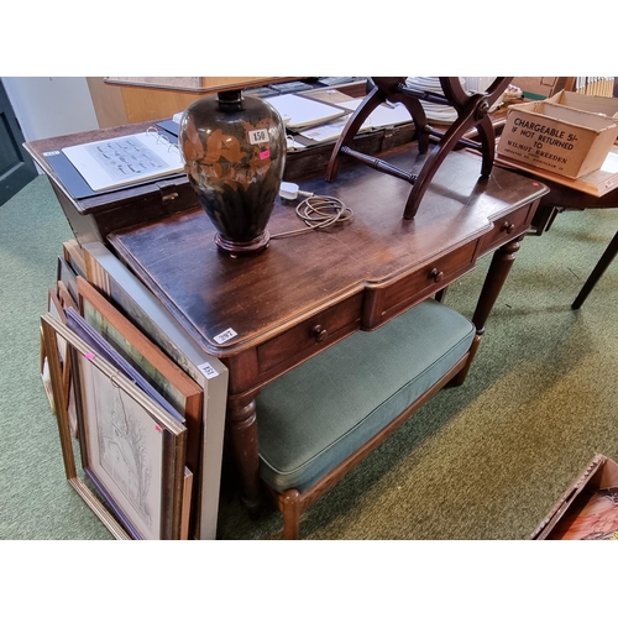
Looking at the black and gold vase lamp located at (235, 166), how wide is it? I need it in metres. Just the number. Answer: 0.20
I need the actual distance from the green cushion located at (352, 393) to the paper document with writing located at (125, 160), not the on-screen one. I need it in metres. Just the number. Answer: 0.83
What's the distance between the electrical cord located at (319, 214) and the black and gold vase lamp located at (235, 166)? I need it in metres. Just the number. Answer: 0.34
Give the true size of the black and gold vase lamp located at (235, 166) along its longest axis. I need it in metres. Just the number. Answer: 0.33
